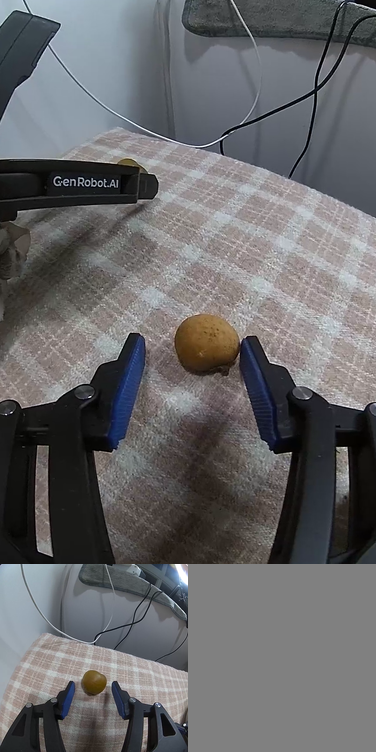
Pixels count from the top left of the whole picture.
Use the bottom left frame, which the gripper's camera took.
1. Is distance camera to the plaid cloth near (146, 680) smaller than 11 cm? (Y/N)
N
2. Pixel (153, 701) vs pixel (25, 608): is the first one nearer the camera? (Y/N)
N
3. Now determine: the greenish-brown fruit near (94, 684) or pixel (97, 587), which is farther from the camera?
pixel (97, 587)
